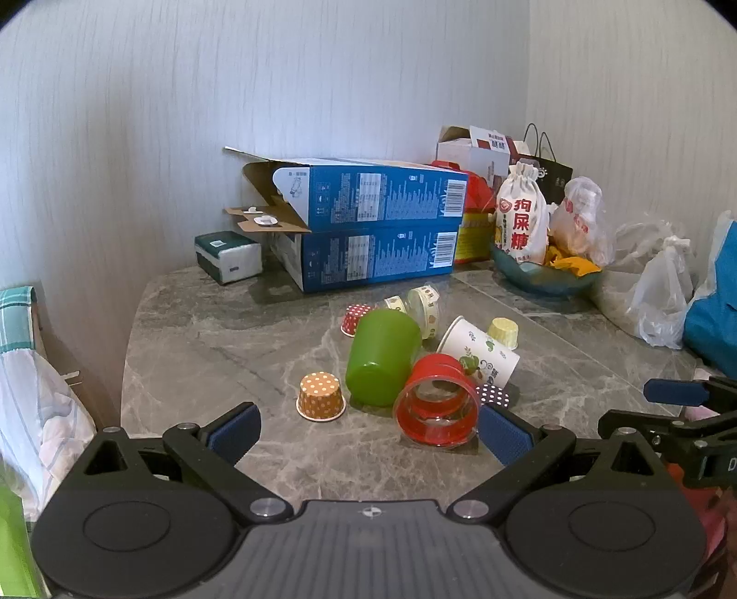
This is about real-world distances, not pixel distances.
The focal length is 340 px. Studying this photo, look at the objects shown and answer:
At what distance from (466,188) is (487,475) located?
0.520 metres

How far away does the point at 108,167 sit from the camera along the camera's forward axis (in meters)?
0.472

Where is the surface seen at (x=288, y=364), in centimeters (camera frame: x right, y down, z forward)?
(-9.2, 4.7, 39.0)

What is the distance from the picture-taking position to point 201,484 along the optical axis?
6.7 centimetres

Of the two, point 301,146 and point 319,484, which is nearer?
point 319,484

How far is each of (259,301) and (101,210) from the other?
0.405 meters

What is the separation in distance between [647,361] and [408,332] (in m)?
0.427

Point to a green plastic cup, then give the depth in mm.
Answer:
(383, 356), 317 mm

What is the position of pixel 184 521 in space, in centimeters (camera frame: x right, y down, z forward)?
(-3.4, 3.6, 4.9)

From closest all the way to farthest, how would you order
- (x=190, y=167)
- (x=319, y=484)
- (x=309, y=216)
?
(x=319, y=484) → (x=309, y=216) → (x=190, y=167)

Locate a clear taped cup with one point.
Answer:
(422, 307)

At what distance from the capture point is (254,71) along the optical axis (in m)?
0.530

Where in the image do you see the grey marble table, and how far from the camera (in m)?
(194,350), 0.397 m

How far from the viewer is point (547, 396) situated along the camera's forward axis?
1.177ft

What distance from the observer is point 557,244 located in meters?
0.619

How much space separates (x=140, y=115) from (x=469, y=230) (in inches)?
28.25

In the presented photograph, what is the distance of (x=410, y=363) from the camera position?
1.095 feet

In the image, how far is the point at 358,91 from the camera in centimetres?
66.0

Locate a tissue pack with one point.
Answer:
(228, 256)

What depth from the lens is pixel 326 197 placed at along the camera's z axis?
0.478 meters
